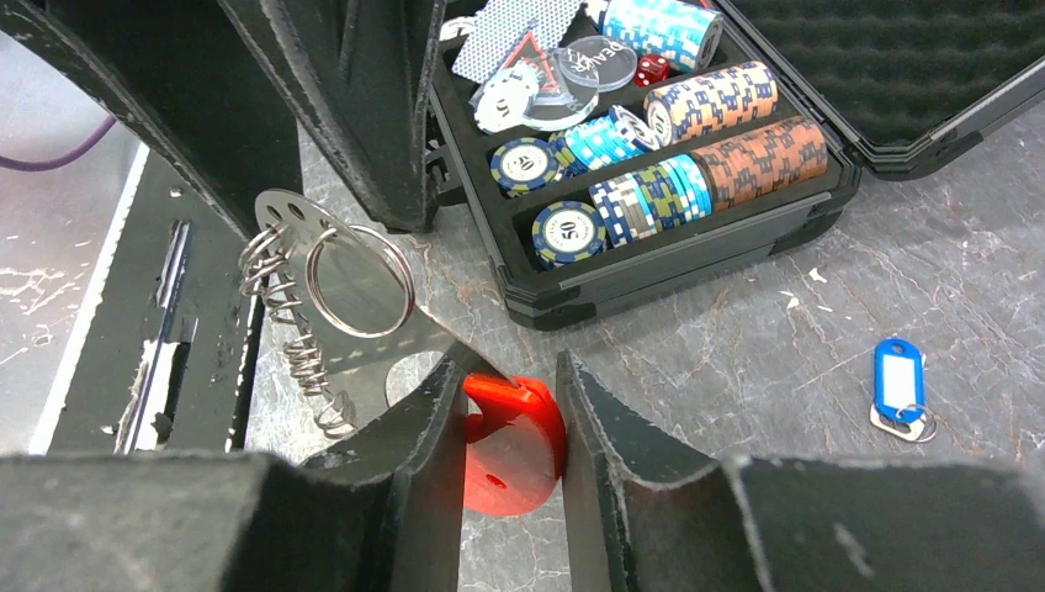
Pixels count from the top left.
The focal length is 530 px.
Side to side, the width of the blue tag is about 2.3 centimeters.
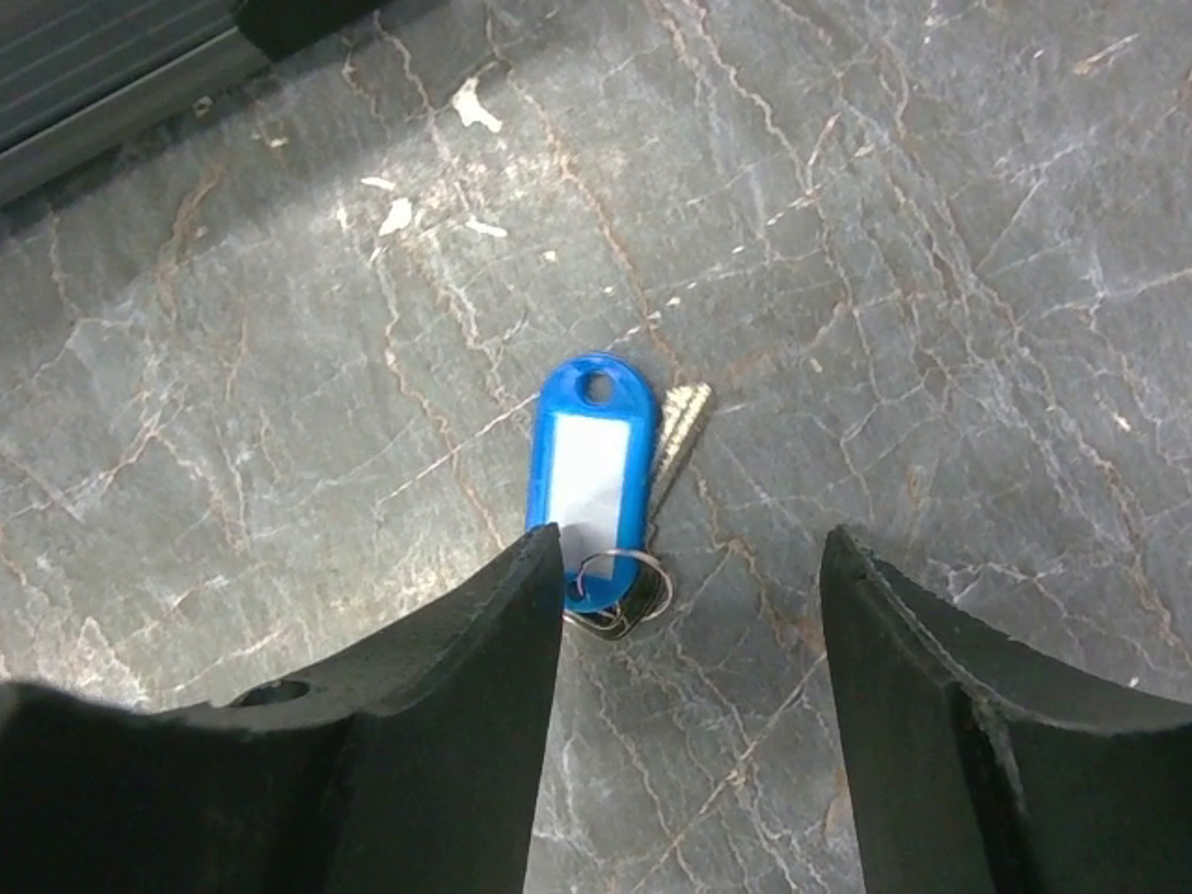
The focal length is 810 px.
Side to side, the width of the tiny blue-headed key is about 2.3 centimeters.
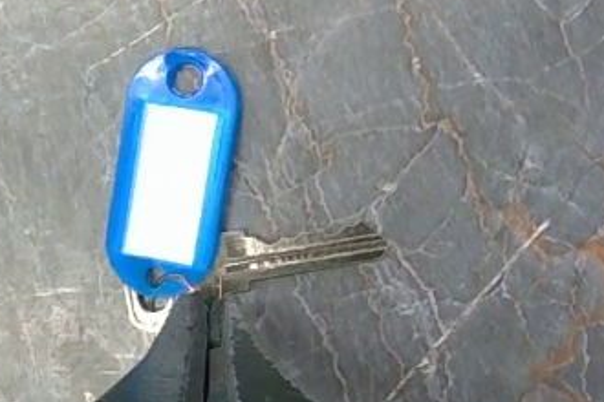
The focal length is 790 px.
Side to side, the width of the blue-tagged key is about 2.2 centimeters.
